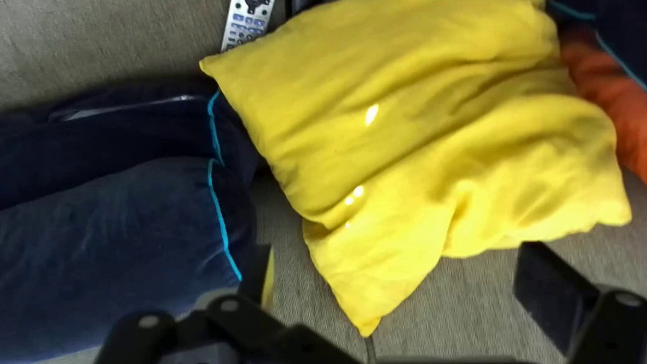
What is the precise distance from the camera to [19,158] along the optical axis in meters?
0.542

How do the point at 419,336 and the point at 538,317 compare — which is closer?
the point at 538,317

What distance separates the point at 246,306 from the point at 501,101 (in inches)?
17.25

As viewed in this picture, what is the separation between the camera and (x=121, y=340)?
98 mm

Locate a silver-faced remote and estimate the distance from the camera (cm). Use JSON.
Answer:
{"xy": [252, 7], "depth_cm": 55.3}

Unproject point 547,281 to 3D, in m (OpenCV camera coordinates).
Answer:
(0.068, 0.031, 0.139)

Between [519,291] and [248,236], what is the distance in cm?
36.2

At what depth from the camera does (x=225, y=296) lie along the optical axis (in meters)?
0.115

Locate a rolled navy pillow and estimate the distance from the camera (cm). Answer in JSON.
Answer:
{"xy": [80, 238], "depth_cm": 45.2}

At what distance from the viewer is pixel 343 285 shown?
525mm

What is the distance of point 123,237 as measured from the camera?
450 millimetres

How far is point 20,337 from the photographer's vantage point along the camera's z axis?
441 millimetres

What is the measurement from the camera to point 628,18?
1.428 ft

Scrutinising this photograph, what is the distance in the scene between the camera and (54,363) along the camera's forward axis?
0.545m

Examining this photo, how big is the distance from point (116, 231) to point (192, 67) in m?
0.254

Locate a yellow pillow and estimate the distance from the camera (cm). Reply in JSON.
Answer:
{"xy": [420, 115], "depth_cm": 49.2}

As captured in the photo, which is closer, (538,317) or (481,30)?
(538,317)

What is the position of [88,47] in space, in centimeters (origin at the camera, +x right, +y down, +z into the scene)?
(-29.3, -16.7, 56.5)

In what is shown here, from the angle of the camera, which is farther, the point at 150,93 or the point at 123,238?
the point at 150,93

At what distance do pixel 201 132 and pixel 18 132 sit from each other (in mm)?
229
